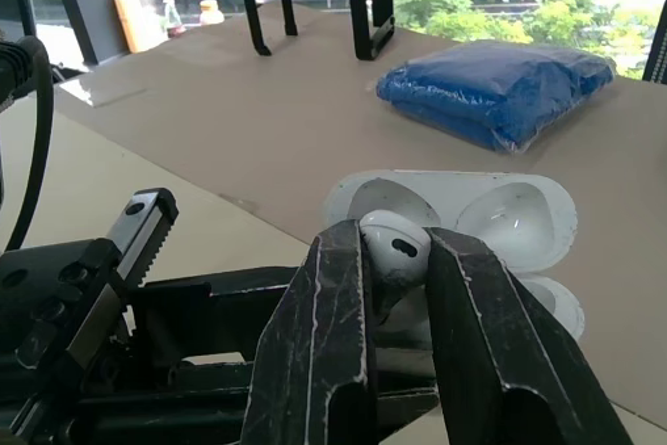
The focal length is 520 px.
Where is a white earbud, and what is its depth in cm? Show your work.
Position in the image: (398, 242)
Opposite edges: (386, 210), (414, 286)
Span in pixels = sqrt((414 - 386)^2 + (286 - 210)^2) = 81 px
Physical span: about 1.5 cm
Distance from the camera = focal length * physical span / span in pixels = 520 * 1.5 / 81 = 9.6 cm
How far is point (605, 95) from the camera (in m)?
0.50
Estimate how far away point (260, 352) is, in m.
0.06
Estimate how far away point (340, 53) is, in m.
0.60
